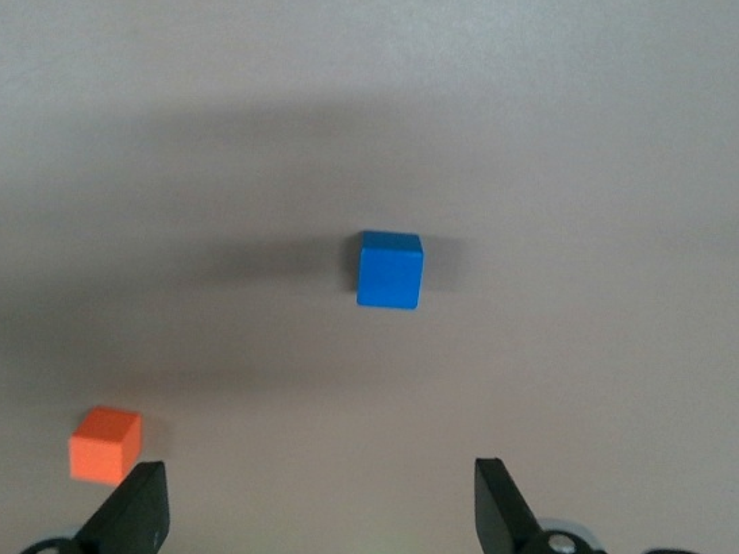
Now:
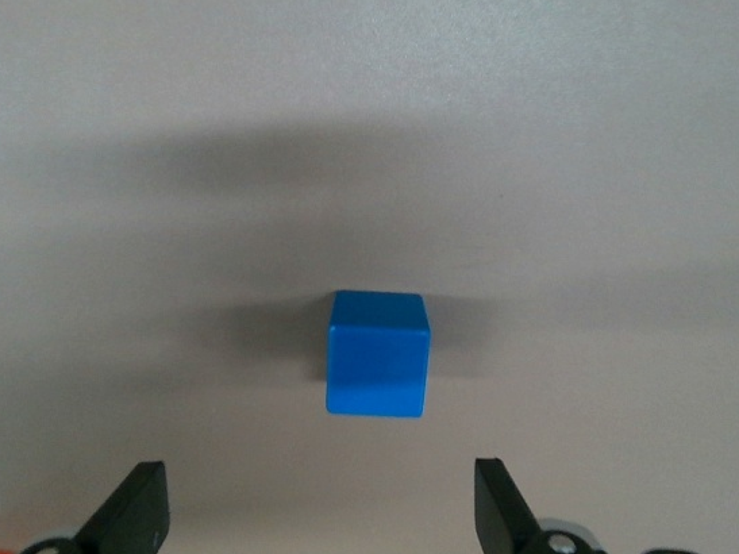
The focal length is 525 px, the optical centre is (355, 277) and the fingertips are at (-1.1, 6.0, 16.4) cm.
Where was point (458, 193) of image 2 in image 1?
[448, 158]
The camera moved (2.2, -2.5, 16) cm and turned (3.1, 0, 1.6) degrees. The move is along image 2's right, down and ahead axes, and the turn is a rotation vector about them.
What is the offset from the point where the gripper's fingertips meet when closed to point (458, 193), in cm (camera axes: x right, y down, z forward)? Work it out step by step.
Match in image 1: (448, 158)
Lens distortion: small, but the parallax is too slight for a reliable depth
Estimated depth ≈ 27.6 cm
Right of the camera = (x - centre x) · depth / focal length = (458 - 355) · 27.6 / 525 = 5.4 cm
Down from the camera = (y - centre y) · depth / focal length = (193 - 277) · 27.6 / 525 = -4.4 cm
From the fingertips = (right, down, depth) - fingertips = (5.4, -4.4, 27.6) - (-1.1, 6.0, 16.4) = (6.5, -10.4, 11.2) cm
Is that point where the fingertips would close? no
